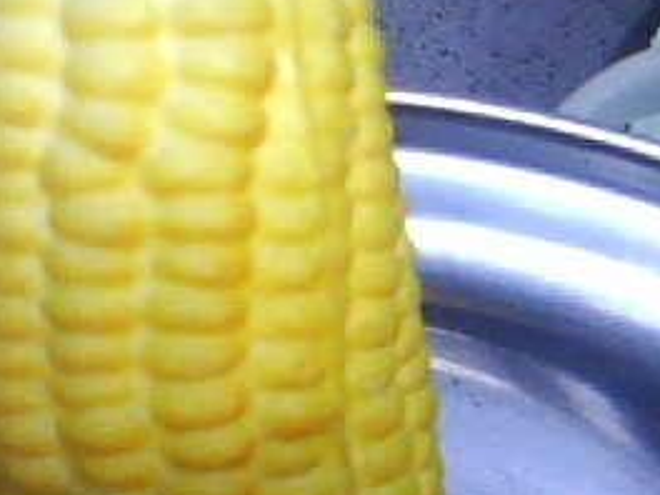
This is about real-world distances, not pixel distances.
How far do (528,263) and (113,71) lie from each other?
0.07m

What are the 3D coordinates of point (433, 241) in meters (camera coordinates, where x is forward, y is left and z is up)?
(0.149, -0.012, 0.001)

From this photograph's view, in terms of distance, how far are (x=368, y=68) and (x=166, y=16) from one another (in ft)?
0.06

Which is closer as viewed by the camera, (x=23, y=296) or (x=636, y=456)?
(x=23, y=296)

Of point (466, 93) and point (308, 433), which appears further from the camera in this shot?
point (466, 93)

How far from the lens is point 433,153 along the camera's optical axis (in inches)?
5.84

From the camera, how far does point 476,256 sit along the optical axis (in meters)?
0.15

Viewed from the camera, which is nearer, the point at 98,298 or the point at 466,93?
the point at 98,298

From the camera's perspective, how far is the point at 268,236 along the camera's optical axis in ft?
0.33

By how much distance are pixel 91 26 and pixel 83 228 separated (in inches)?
0.63

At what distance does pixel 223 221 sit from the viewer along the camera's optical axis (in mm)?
98

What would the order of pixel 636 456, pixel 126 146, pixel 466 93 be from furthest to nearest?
1. pixel 466 93
2. pixel 636 456
3. pixel 126 146

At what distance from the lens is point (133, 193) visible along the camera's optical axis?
3.81 inches

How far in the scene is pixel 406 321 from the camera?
11.2cm

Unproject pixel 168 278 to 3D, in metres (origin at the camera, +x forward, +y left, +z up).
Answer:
(0.098, 0.013, -0.002)

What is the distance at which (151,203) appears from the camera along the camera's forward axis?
0.10 meters

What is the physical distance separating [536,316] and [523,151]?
20mm

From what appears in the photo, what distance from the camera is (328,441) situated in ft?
0.34

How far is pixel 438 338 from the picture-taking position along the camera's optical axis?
0.16 metres

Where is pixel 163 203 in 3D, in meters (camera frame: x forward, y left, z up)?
(0.097, 0.013, 0.003)

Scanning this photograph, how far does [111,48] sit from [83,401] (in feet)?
0.10

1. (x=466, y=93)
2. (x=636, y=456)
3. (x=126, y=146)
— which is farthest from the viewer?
(x=466, y=93)
